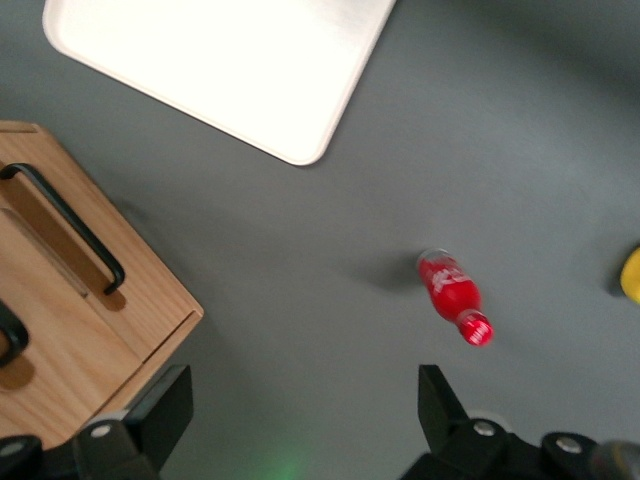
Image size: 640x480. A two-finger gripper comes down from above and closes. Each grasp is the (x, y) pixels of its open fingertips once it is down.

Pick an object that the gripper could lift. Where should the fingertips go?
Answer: [[458, 341], [485, 297]]

